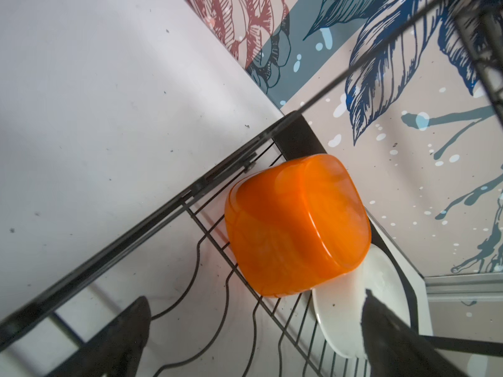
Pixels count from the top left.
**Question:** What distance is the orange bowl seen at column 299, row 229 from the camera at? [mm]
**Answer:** 141

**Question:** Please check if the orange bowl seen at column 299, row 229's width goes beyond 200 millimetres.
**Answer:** no

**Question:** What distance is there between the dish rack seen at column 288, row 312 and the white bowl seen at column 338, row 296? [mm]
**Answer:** 52

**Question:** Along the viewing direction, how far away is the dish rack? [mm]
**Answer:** 212

